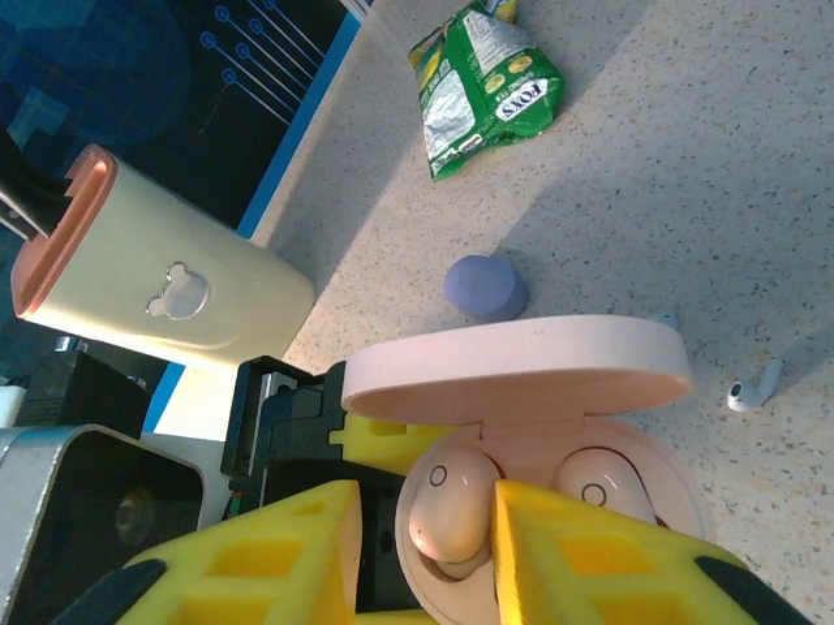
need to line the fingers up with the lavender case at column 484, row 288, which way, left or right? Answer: right
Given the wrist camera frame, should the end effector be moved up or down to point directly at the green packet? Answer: up
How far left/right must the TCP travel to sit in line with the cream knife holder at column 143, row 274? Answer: 20.9 cm left
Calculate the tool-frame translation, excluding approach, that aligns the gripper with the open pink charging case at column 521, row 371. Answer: 1.3 cm right, 3.4 cm up
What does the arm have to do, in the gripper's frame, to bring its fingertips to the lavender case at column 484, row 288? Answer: 4.1 cm right, 6.1 cm down, 24.5 cm forward
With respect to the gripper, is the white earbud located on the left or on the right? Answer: right
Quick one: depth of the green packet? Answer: approximately 40.6 cm
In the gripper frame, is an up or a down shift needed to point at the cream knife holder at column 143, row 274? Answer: down
